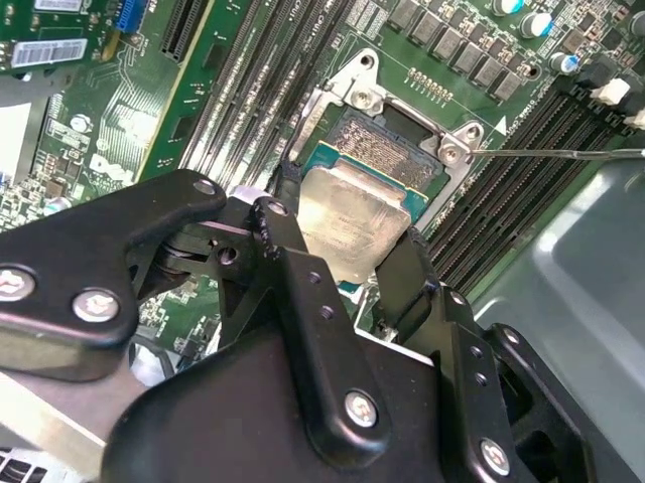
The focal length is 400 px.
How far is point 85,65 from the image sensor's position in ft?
0.526

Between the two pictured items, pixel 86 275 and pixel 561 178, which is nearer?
pixel 86 275

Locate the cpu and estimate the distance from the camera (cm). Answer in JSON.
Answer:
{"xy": [352, 224], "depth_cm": 14.4}

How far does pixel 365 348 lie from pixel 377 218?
0.067 metres

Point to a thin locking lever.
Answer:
(564, 153)

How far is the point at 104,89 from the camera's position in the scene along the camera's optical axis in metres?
0.165

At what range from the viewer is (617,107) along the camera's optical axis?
157 mm

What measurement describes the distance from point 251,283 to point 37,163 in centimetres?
14.4

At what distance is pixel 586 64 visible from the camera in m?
0.160

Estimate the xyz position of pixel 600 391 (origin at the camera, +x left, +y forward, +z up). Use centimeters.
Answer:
(-10.0, 14.2, -5.5)

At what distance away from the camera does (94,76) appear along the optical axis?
0.533 ft

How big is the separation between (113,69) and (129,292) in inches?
5.29

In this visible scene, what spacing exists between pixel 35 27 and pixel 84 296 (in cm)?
8.8

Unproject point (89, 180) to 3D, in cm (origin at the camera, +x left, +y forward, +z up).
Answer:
(10.7, 18.4, 2.7)

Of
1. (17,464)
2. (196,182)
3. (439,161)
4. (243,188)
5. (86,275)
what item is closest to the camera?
(86,275)

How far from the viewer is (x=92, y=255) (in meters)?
0.068

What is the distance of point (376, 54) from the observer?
158 millimetres

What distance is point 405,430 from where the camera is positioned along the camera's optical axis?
7.0 cm
